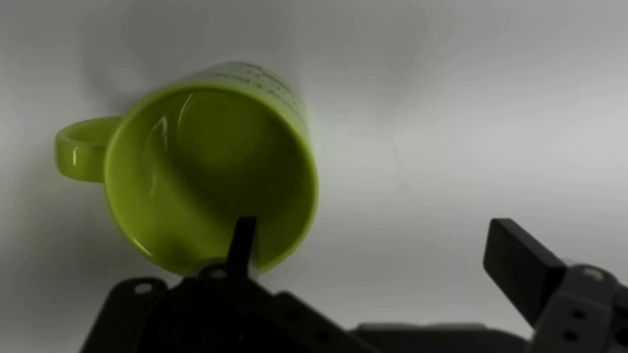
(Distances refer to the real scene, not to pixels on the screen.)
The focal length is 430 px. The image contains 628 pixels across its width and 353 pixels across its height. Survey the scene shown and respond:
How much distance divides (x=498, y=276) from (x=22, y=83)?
0.879ft

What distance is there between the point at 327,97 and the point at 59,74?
15.6 cm

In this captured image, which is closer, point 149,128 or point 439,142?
point 149,128

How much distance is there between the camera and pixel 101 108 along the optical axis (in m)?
0.249

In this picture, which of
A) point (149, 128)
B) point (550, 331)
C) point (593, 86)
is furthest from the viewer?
point (593, 86)

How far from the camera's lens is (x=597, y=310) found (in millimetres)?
95

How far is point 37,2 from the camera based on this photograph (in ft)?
0.752

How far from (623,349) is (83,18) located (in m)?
0.276

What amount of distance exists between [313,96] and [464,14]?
0.308 feet

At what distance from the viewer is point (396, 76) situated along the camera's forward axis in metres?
0.249

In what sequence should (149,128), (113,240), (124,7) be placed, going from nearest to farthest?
(149,128) → (124,7) → (113,240)

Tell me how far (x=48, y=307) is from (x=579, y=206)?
0.368 meters

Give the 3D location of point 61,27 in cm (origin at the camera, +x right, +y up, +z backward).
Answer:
(-14.1, 8.4, -23.4)

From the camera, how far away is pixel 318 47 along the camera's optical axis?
0.242m

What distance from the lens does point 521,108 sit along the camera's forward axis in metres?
0.258

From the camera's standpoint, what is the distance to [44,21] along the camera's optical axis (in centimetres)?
23.2

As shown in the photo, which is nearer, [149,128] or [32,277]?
[149,128]

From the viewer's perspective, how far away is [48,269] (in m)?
0.285

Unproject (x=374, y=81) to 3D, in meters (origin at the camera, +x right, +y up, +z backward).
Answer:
(0.035, 0.055, -0.250)

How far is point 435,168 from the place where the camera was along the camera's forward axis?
26.9 cm

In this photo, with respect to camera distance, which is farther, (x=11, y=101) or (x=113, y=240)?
(x=113, y=240)

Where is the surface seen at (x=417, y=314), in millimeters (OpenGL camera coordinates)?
(73, -98, -304)

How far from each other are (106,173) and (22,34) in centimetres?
13.5
